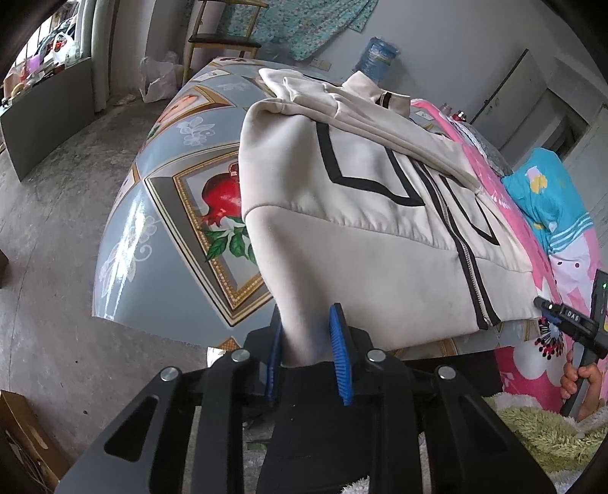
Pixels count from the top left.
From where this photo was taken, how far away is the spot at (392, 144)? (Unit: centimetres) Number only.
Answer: 29.8
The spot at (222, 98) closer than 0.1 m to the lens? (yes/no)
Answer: no
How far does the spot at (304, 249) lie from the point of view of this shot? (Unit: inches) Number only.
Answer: 5.4
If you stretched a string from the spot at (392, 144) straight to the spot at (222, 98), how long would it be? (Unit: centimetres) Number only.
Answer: 24.3
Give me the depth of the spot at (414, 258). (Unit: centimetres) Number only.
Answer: 17.7
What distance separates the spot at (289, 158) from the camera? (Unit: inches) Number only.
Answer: 7.0
